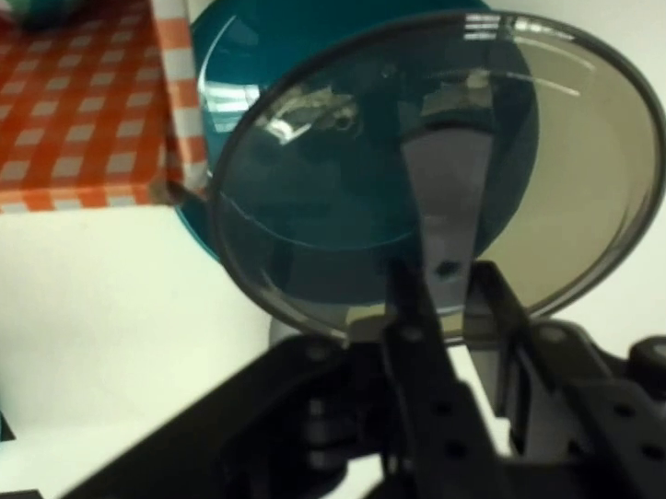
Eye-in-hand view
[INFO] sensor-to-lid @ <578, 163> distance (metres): 0.160
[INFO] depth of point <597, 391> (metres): 0.105
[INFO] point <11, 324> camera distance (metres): 0.267
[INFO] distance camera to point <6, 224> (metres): 0.242
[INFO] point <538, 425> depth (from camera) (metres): 0.118
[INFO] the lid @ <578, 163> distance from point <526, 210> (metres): 0.017
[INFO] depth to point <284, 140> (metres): 0.149
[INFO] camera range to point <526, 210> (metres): 0.168
